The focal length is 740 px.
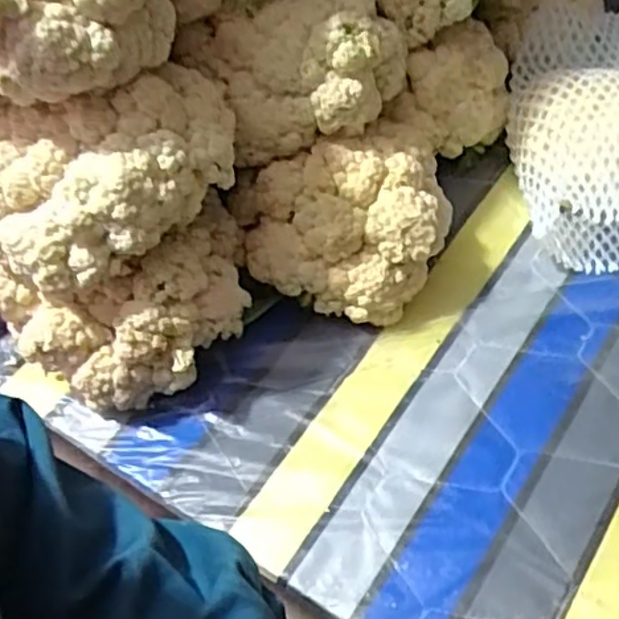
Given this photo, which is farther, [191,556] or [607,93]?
[607,93]

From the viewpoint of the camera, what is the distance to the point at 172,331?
525 millimetres

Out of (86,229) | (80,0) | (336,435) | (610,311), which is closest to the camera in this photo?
(80,0)

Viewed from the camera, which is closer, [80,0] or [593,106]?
[80,0]

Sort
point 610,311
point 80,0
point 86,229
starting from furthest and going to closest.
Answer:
1. point 610,311
2. point 86,229
3. point 80,0

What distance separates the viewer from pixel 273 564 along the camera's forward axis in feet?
1.672

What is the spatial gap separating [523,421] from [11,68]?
16.67 inches

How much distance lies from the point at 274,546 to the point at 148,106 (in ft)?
1.003

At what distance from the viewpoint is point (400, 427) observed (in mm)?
572

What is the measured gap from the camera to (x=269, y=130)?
57.4cm

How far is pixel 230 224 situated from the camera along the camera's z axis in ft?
1.918

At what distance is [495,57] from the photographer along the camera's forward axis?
0.679 meters

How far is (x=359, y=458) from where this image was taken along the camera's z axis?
0.558 metres

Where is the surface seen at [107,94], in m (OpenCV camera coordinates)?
(-0.124, -0.131, 0.472)

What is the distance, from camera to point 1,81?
1.425 feet

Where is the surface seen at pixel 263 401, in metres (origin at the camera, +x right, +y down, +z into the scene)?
(-0.036, 0.073, 0.584)

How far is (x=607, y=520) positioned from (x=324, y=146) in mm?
351

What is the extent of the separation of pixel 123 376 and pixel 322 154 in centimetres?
22.7

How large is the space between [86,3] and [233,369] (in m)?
0.281

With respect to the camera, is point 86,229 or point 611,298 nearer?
point 86,229

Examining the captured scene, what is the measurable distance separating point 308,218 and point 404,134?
12.4 centimetres

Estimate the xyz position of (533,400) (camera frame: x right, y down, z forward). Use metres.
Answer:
(0.178, 0.072, 0.583)

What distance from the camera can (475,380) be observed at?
23.52 inches
